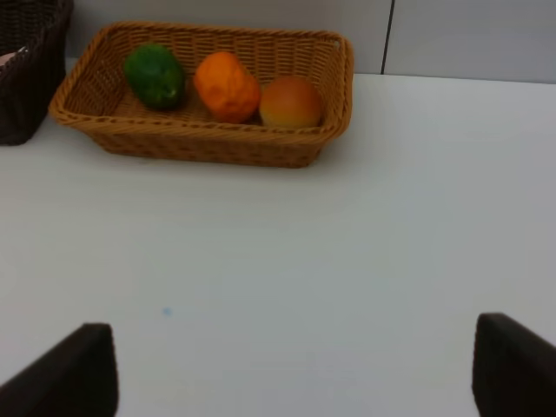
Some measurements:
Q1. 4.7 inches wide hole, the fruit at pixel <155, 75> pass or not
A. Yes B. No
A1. A

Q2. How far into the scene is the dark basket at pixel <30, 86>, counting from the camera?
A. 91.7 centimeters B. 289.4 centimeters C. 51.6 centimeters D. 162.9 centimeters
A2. C

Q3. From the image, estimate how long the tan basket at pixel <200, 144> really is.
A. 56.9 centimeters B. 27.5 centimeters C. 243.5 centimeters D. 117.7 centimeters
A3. B

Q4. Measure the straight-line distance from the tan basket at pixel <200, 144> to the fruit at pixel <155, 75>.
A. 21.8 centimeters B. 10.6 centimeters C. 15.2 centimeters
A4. B

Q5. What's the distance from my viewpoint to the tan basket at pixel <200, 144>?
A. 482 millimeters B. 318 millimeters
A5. A

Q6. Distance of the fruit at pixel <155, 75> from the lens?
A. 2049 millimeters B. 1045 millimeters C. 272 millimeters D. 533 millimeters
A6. D

